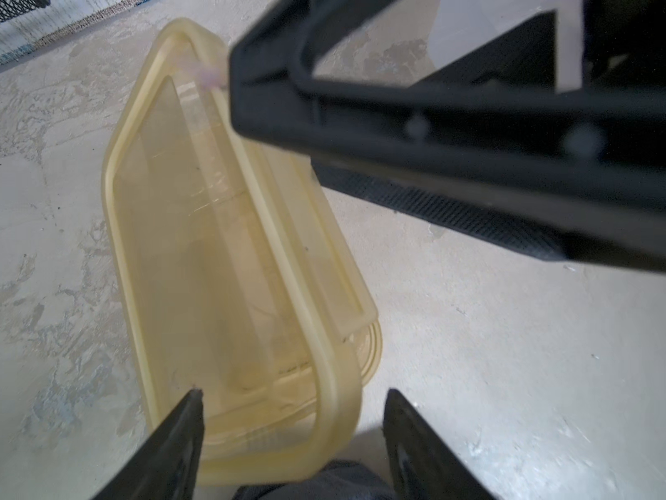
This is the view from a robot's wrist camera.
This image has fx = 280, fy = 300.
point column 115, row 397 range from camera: 19.2cm
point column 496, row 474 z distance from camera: 18.7cm
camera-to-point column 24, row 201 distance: 22.8cm
